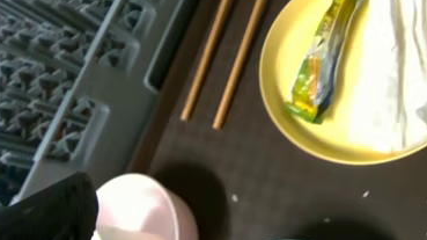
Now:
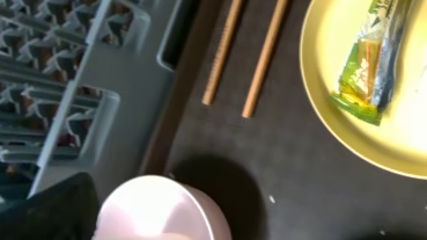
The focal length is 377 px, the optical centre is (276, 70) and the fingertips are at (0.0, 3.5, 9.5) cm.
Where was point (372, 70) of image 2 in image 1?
[317, 80]
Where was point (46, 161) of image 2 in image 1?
[40, 159]
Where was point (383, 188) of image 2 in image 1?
[326, 180]
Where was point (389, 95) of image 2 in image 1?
[330, 99]
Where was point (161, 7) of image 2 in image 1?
[149, 37]
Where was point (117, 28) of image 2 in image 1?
[114, 60]
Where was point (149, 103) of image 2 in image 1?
[135, 119]
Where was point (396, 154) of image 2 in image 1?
[336, 148]
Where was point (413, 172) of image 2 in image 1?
[349, 159]
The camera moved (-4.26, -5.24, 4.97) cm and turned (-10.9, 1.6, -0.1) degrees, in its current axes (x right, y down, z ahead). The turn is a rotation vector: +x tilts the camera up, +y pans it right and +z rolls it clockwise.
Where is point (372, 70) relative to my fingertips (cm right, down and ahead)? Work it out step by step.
In image 1: (317, 80)
Lens distortion: small
Without the rotation = (317, 80) rotated by (10.9, -1.6, 0.1) degrees = (307, 8)
Disparity in x = 307 − 372 = -65 px
Pixels from centre = 307 − 276 = 31 px
Depth = (focal length × move right − pixels from centre × move ahead) ÷ disparity = (377 × (-4.26) − 31 × 4.97) ÷ (-65) = (-1606.02 − 154.07) ÷ (-65) = -1760.09 ÷ (-65) = 27.1 cm
Right of the camera = (x − centre x) × depth ÷ focal length = (372 − 276) × 27.1 ÷ 377 = 6.9 cm
Down from the camera = (y − centre y) × depth ÷ focal length = (70 − 70) × 27.1 ÷ 377 = 0.0 cm
From the fingertips = (right, down, depth) − fingertips = (6.9, 0.0, 27.1) − (0.0, 3.5, 9.5) = (6.9, -3.5, 17.6) cm
Is that point where the fingertips would close? no
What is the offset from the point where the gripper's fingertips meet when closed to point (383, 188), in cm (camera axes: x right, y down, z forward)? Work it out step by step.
In image 1: (326, 180)
Lens distortion: small
Without the rotation = (326, 180) rotated by (10.9, -1.6, 0.1) degrees = (314, 105)
Disparity in y = 105 − 188 = -83 px
Pixels from centre = 105 − 70 = 35 px
Depth = (focal length × move down − pixels from centre × move ahead) ÷ disparity = (377 × (-5.24) − 35 × 4.97) ÷ (-83) = (-1975.48 − 173.95) ÷ (-83) = -2149.43 ÷ (-83) = 25.9 cm
Right of the camera = (x − centre x) × depth ÷ focal length = (383 − 276) × 25.9 ÷ 377 = 7.4 cm
Down from the camera = (y − centre y) × depth ÷ focal length = (188 − 70) × 25.9 ÷ 377 = 8.1 cm
From the fingertips = (right, down, depth) − fingertips = (7.4, 8.1, 25.9) − (0.0, 3.5, 9.5) = (7.4, 4.6, 16.4) cm
Is that point where the fingertips would close? no
